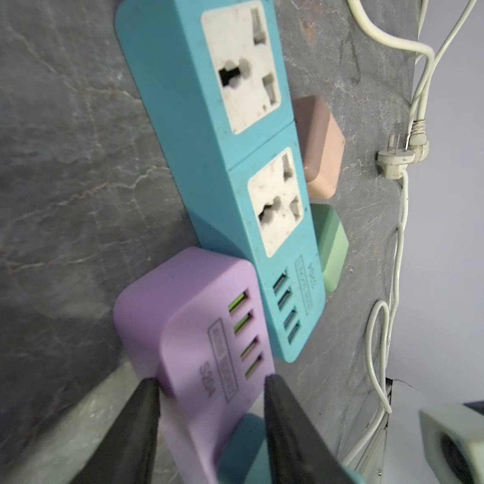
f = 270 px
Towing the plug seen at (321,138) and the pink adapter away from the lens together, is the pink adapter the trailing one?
yes
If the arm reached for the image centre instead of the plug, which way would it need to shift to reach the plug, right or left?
right
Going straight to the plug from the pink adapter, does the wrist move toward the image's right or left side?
right
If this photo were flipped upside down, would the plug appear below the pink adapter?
yes
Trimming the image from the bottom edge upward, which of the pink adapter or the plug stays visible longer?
the plug
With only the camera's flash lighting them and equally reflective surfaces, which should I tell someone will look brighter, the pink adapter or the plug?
the pink adapter
